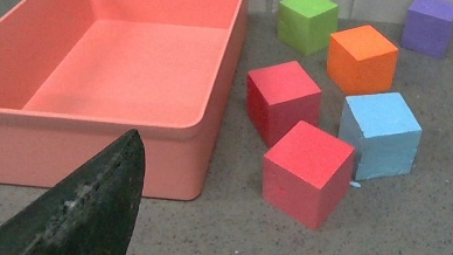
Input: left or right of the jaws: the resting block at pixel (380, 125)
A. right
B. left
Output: A
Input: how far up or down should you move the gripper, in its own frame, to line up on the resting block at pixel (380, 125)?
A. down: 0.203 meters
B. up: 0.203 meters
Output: A
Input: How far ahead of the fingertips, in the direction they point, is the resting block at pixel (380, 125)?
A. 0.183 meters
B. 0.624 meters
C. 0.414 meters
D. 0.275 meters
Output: D
